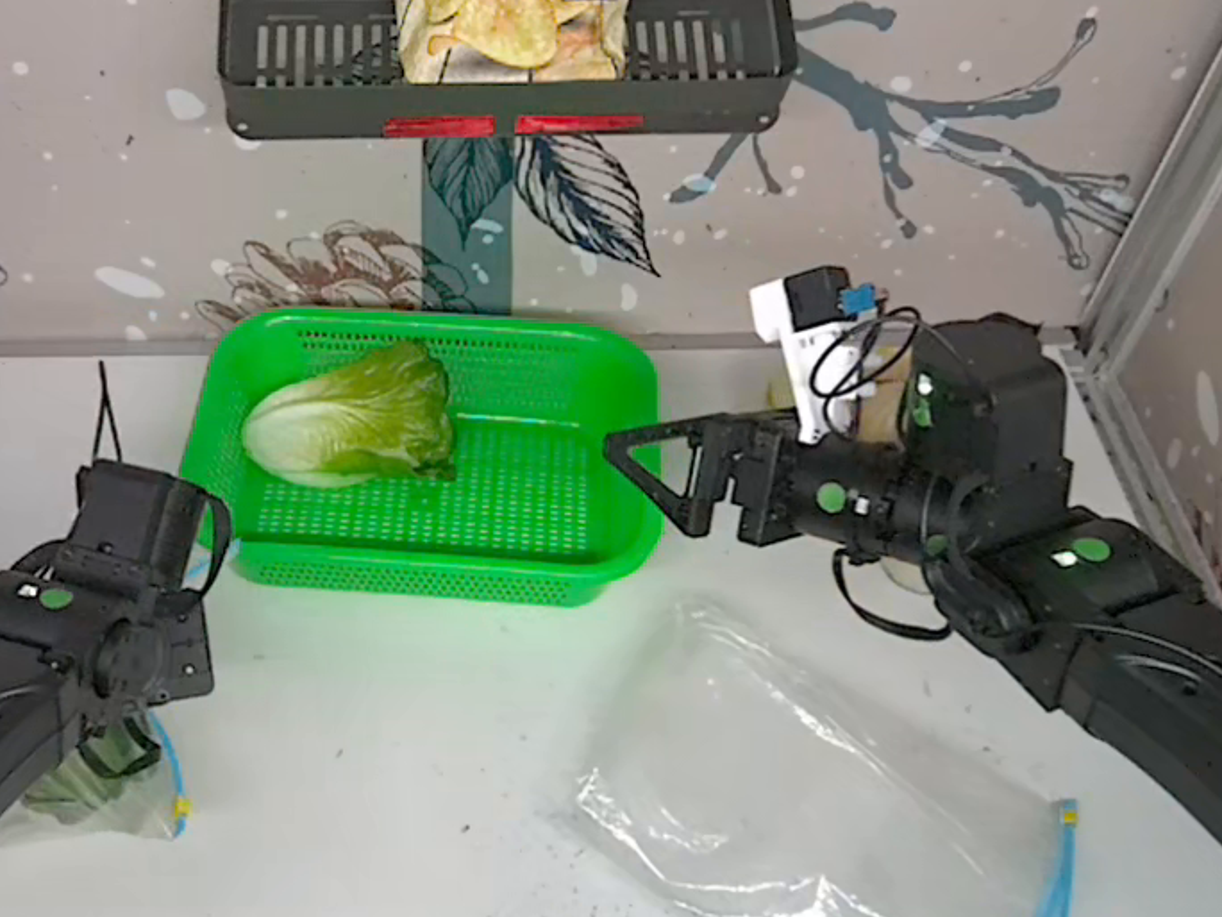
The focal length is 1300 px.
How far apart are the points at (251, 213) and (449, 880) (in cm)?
61.5
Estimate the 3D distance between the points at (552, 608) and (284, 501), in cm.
25.4
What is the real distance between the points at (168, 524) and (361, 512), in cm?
42.1
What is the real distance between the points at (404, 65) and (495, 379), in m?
0.33
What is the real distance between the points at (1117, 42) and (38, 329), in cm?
99.1
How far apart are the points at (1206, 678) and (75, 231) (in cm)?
97.4
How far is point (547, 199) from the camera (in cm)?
119.5
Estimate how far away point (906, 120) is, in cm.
113.4
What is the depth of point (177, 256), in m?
1.23
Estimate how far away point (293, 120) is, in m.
0.94
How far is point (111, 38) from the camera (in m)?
1.04
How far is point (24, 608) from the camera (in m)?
0.61
